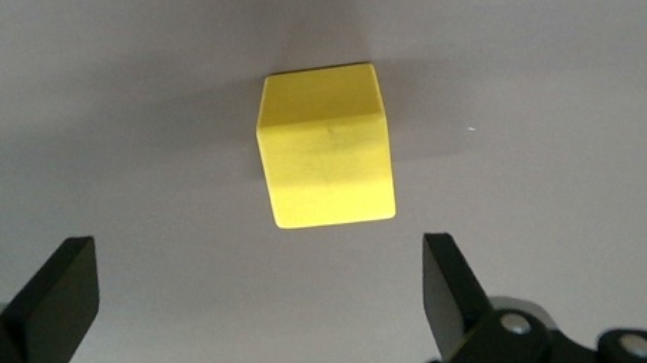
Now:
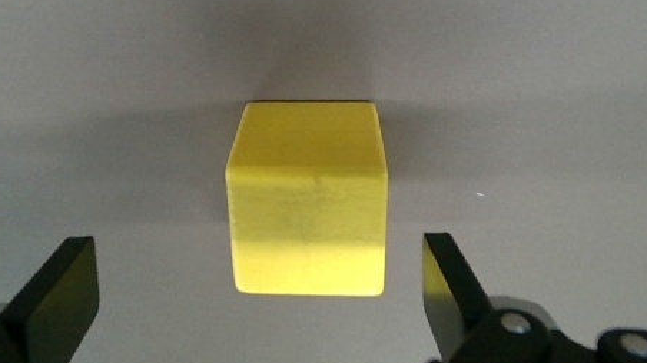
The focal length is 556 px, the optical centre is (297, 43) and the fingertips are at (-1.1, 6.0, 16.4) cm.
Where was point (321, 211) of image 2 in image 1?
[337, 155]
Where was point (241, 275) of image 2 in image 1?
[279, 214]
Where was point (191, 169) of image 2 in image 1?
[225, 136]
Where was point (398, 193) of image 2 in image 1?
[399, 136]
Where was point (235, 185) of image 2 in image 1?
[265, 142]
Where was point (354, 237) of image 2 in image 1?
[366, 173]
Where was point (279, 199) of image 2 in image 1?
[302, 149]
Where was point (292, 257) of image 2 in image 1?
[319, 195]
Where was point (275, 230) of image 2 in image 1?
[302, 175]
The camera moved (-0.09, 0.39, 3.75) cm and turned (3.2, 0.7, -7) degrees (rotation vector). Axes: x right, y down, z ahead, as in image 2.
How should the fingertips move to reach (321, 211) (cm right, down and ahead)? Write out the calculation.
Same point in image 1: (337, 155)
Lens distortion: small
With the camera's turn undone = (337, 155) rotated by (-3.2, -0.7, 7) degrees = (315, 191)
Disparity in y = 191 − 211 = -20 px
Pixels from centre = 191 − 43 = 148 px
Depth = (focal length × move down − pixels from centre × move ahead) / disparity = (556 × 0.39 − 148 × 3.75) / (-20) = (216.84 − 555) / (-20) = -338.16 / (-20) = 16.9 cm
Right of the camera = (x − centre x) × depth / focal length = (321 − 297) × 16.9 / 556 = 0.7 cm
Down from the camera = (y − centre y) × depth / focal length = (211 − 43) × 16.9 / 556 = 5.1 cm
From the fingertips = (right, down, depth) − fingertips = (0.7, 5.1, 16.9) − (-1.1, 6.0, 16.4) = (1.8, -0.9, 0.5) cm
Is that point where the fingertips would close? maybe
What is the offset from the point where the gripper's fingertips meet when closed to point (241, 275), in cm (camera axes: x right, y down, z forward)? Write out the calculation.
Same point in image 1: (279, 214)
Lens distortion: small
With the camera's turn undone = (279, 214) rotated by (-3.2, -0.7, 7) degrees = (249, 245)
Disparity in y = 245 − 275 = -30 px
Pixels from centre = 245 − 43 = 202 px
Depth = (focal length × move down − pixels from centre × move ahead) / disparity = (556 × 0.39 − 202 × 3.75) / (-30) = (216.84 − 757.5) / (-30) = -540.66 / (-30) = 18.0 cm
Right of the camera = (x − centre x) × depth / focal length = (241 − 297) × 18.0 / 556 = -1.8 cm
Down from the camera = (y − centre y) × depth / focal length = (275 − 43) × 18.0 / 556 = 7.5 cm
From the fingertips = (right, down, depth) − fingertips = (-1.8, 7.5, 18.0) − (-1.1, 6.0, 16.4) = (-0.7, 1.5, 1.6) cm
Is that point where the fingertips would close? maybe
